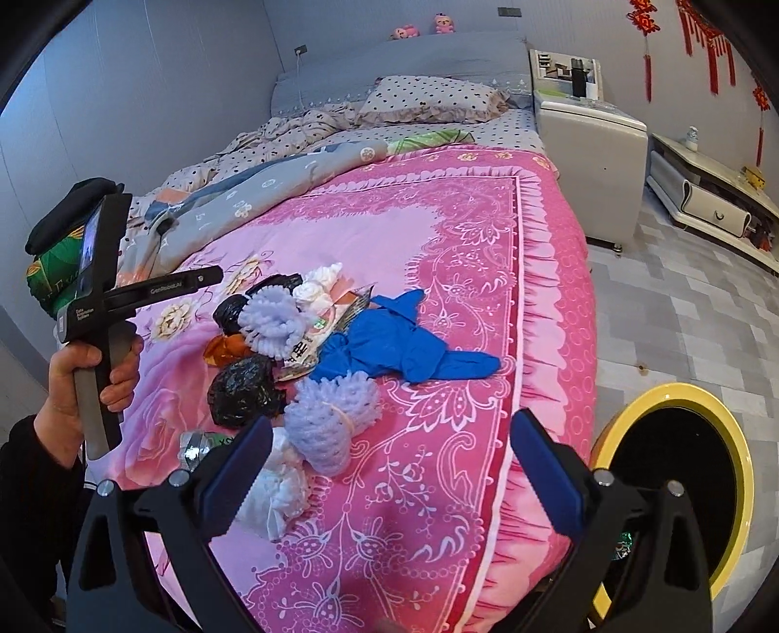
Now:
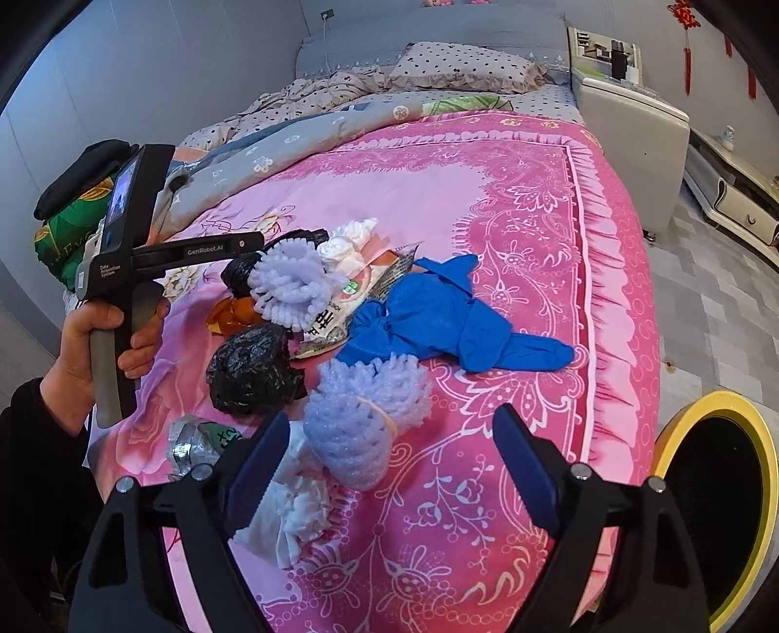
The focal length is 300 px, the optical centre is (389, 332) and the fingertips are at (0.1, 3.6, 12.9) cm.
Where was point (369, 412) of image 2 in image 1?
[330, 411]
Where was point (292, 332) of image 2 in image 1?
[275, 361]
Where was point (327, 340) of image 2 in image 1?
[302, 366]
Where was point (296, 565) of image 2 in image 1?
[283, 538]
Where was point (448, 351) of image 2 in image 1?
[394, 368]
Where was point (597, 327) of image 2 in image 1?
[527, 339]
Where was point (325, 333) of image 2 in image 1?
[301, 360]
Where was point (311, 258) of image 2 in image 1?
[287, 302]
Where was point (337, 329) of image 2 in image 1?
[310, 357]
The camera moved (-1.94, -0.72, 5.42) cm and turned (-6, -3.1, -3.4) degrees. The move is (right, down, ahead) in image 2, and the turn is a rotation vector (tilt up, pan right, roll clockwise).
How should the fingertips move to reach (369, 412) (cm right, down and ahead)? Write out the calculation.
In image 1: (330, 411)
Lens distortion: small
Without the rotation = (330, 411) rotated by (6, 3.1, 3.4) degrees = (344, 375)
Shift in y = 375 - 412 = -37 px
Pixels from centre = 375 - 332 = 43 px
Depth = (focal length * move down - pixels from centre * move ahead) / shift = (300 * (-0.72) - 43 * 5.42) / (-37) = (-216 - 233.06) / (-37) = -449.06 / (-37) = 12.1 cm
Right of the camera = (x - centre x) * depth / focal length = (369 - 389) * 12.1 / 300 = -0.8 cm
Down from the camera = (y - centre y) * depth / focal length = (412 - 332) * 12.1 / 300 = 3.2 cm
From the fingertips = (right, down, depth) - fingertips = (-0.8, 3.2, 12.1) - (0.1, 3.6, 12.9) = (-0.9, -0.4, -0.8) cm
Would closing now pinch that exact spot? yes
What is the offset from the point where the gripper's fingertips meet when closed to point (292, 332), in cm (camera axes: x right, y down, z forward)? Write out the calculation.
In image 1: (275, 361)
Lens distortion: small
Without the rotation = (275, 361) rotated by (6, 3.1, 3.4) degrees = (293, 323)
Shift in y = 323 - 332 = -9 px, too small to triangulate
Depth: about 20.7 cm
Right of the camera: about -6.9 cm
Down from the camera: about 0.0 cm
From the fingertips = (right, down, depth) - fingertips = (-6.9, 0.0, 20.7) - (0.1, 3.6, 12.9) = (-7.0, -3.6, 7.8) cm
Would closing now pinch that exact spot? no
